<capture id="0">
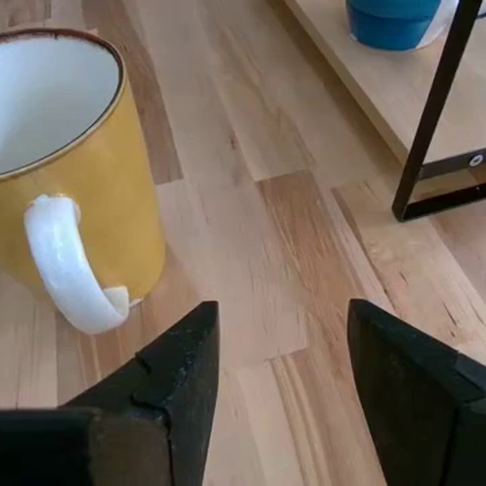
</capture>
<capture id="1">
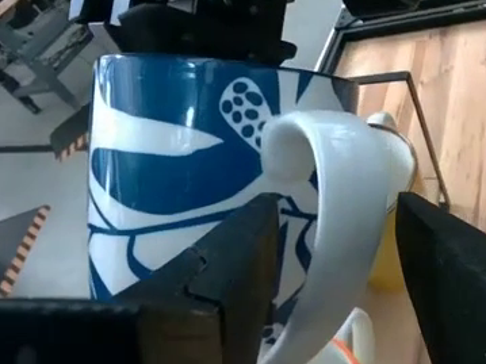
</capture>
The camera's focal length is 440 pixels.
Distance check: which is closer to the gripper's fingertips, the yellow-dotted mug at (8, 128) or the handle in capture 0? handle
